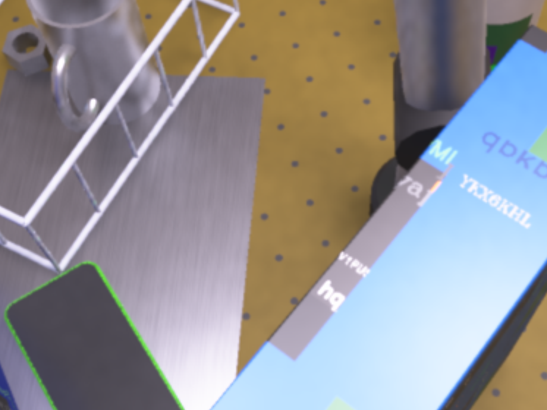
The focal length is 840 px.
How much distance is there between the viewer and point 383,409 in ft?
0.784

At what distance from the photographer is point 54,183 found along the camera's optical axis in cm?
53.0

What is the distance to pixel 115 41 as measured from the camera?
56.9 centimetres

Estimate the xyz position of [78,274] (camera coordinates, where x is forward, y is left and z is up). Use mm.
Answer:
(574, 133, -48)

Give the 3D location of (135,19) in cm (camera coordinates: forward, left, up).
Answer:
(57.9, 9.3, 12.5)

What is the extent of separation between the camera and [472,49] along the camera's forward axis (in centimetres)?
40.3

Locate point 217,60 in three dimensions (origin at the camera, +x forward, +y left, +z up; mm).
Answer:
(664, 43, 112)

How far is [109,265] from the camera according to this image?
1.919 feet

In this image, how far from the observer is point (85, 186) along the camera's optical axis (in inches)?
22.30

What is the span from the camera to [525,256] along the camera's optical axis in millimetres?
259

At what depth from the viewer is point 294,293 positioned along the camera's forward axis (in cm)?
56.6

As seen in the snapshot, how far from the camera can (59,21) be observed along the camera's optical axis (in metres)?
0.612
